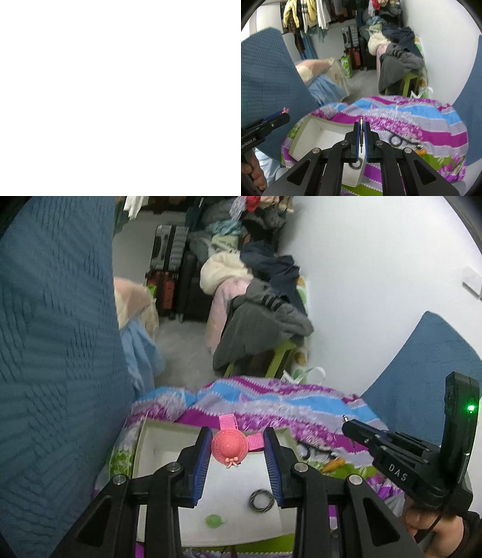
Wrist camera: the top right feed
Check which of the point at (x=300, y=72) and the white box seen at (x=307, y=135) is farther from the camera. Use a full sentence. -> From the camera's viewpoint, the farther of the point at (x=300, y=72) and the white box seen at (x=307, y=135) is the point at (x=300, y=72).
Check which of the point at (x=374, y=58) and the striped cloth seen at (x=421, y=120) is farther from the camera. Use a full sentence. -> From the camera's viewpoint, the farther of the point at (x=374, y=58) and the striped cloth seen at (x=421, y=120) is the point at (x=374, y=58).
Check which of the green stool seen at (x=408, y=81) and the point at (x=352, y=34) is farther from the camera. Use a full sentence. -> From the camera's viewpoint, the farther of the green stool seen at (x=408, y=81) and the point at (x=352, y=34) is the point at (x=352, y=34).
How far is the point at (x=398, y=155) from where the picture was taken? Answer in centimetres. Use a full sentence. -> Seen from the camera, the point at (x=398, y=155) lies at a depth of 6.5 cm.
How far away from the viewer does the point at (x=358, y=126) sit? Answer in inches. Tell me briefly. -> The point at (x=358, y=126) is at a depth of 4.2 in.
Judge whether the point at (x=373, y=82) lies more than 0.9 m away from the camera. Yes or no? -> yes
